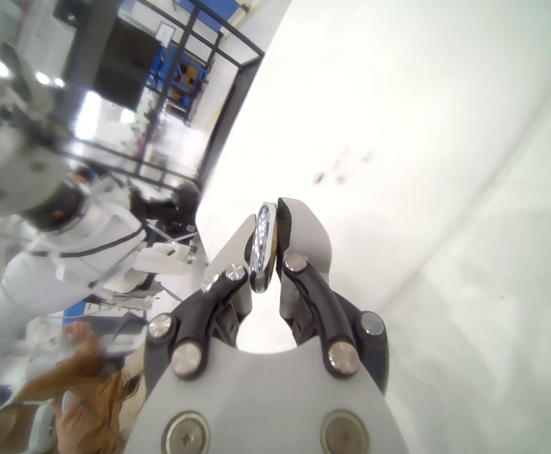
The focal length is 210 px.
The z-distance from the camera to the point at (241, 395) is 6 centimeters.
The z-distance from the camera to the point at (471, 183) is 11 centimeters.
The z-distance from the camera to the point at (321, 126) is 22 centimeters.
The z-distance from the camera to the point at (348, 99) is 19 centimeters.
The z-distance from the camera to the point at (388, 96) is 16 centimeters.
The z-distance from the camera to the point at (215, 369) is 6 centimeters.
